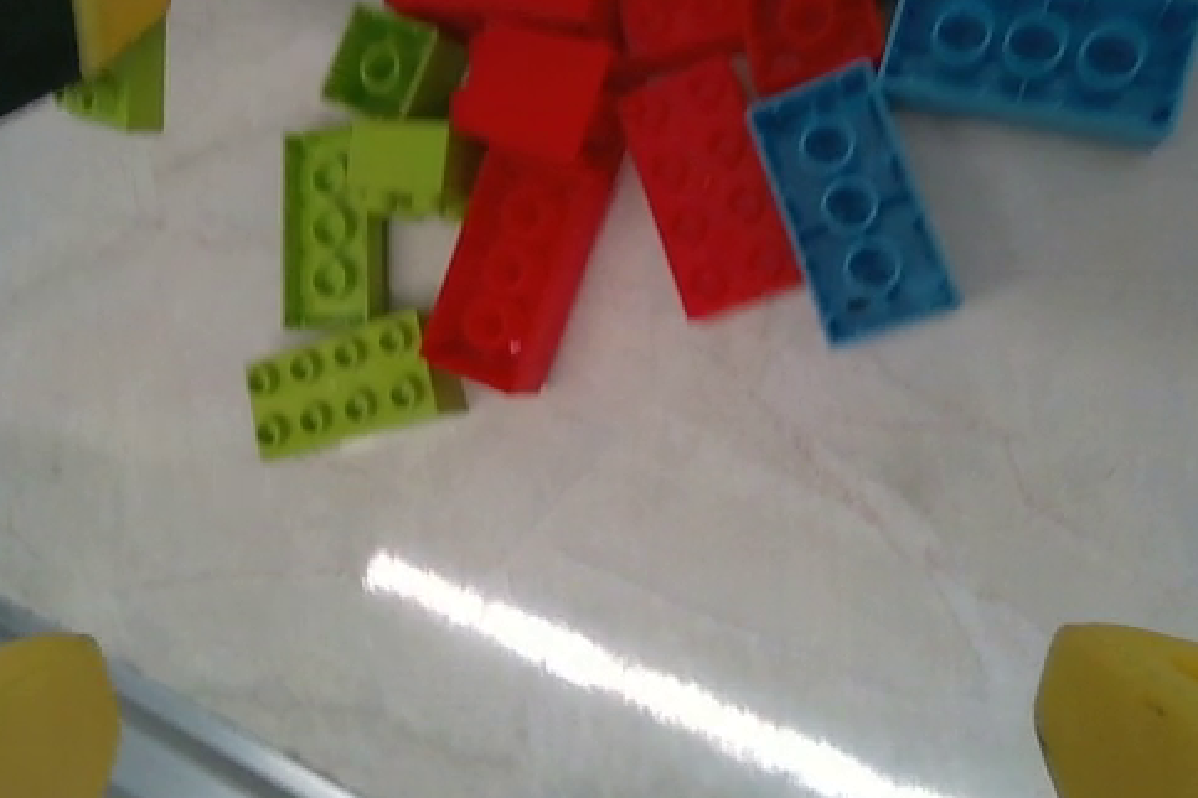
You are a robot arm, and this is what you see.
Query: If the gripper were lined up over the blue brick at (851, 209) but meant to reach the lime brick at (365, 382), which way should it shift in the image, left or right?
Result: Left
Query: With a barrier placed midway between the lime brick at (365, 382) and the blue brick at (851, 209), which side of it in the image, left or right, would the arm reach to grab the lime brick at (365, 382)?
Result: Left
